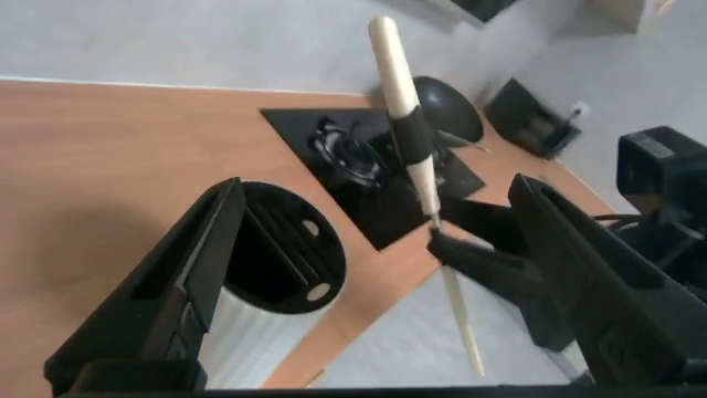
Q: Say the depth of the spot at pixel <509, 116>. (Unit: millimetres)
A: The spot at pixel <509, 116> sits about 1791 millimetres away.
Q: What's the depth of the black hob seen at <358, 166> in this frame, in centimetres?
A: I'd say 85.0 centimetres.
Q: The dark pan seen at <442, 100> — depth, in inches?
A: Looks like 47.7 inches.
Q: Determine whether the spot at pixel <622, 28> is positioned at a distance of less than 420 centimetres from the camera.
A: yes
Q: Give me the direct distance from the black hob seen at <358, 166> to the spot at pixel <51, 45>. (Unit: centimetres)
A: Best guess: 59.1 centimetres.
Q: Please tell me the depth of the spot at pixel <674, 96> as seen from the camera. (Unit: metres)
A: It's 1.719 metres away.
